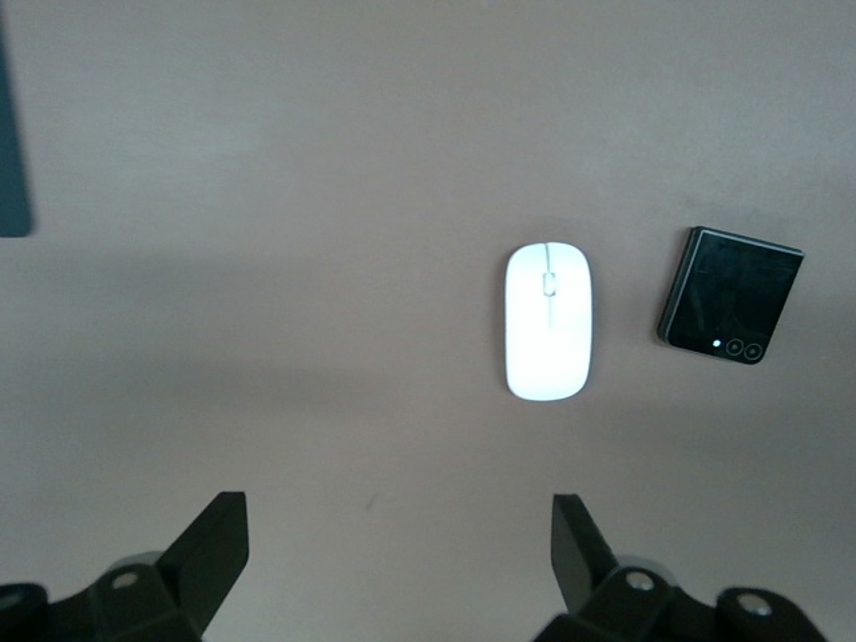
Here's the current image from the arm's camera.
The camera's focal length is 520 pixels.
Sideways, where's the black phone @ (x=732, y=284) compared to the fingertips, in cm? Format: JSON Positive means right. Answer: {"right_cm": 21.3}
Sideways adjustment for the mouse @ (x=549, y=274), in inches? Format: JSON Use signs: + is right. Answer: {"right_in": 3.4}
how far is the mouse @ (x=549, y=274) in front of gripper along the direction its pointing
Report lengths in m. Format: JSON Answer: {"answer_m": 0.186}
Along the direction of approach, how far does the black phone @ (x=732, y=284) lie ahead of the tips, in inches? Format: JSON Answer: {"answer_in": 7.6}
